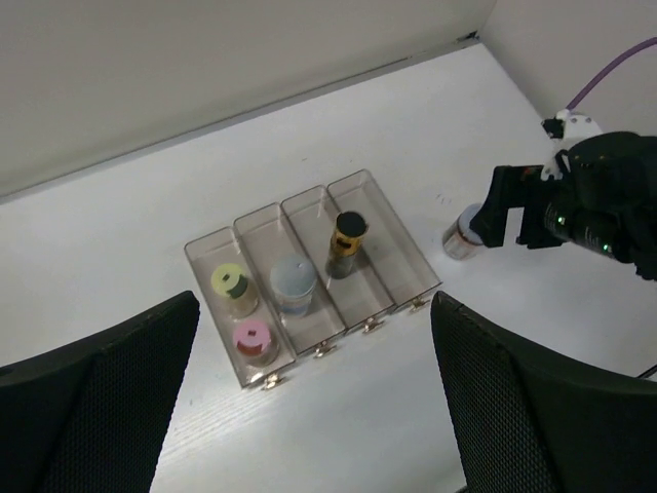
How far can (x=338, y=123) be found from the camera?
771mm

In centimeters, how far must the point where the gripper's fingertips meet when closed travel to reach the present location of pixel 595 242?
36.4

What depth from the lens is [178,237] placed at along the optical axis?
662 millimetres

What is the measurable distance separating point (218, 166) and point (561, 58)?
673mm

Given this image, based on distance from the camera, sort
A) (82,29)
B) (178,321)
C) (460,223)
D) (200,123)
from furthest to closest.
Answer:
1. (200,123)
2. (460,223)
3. (82,29)
4. (178,321)

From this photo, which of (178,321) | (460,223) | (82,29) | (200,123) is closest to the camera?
(178,321)

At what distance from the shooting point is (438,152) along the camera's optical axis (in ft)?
2.512

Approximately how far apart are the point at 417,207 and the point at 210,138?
15.58 inches

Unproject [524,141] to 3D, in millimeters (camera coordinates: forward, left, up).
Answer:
(793, -387, 216)

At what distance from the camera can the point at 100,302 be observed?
2.016 feet

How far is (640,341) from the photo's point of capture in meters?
0.663

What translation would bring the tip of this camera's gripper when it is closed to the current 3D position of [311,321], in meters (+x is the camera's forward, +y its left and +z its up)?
(0.482, 0.021, -0.095)

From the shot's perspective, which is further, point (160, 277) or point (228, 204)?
point (228, 204)

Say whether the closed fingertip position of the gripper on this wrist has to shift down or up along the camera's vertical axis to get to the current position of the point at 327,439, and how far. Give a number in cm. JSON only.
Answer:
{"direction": "down", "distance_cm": 25.3}

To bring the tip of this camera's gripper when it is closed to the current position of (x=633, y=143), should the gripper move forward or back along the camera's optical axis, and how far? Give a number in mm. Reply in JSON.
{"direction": "forward", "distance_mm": 196}

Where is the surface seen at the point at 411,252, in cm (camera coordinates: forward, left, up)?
(68.5, -14.0, -0.3)

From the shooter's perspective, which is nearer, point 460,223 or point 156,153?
point 460,223

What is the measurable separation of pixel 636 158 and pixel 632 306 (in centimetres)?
47.3

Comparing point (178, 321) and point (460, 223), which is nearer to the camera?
point (178, 321)

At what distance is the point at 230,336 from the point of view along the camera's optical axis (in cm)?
61.3

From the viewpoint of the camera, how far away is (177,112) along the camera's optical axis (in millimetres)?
691

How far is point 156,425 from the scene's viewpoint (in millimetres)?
113

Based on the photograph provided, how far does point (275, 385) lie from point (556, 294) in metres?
0.491

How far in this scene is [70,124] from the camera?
24.04 inches

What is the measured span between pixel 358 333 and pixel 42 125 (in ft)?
1.857

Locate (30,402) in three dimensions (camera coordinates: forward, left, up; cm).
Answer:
(6.6, 4.9, -2.5)

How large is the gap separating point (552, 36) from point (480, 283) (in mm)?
495
